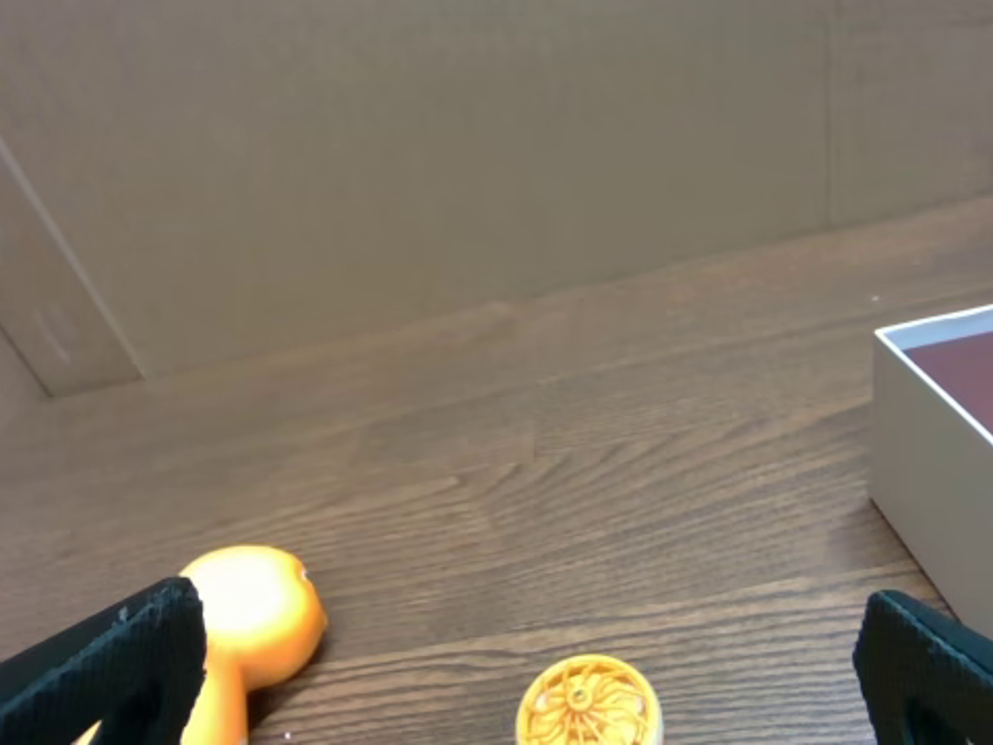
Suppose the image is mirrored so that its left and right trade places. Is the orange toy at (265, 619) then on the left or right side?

Right.

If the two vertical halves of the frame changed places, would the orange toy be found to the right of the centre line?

Yes.

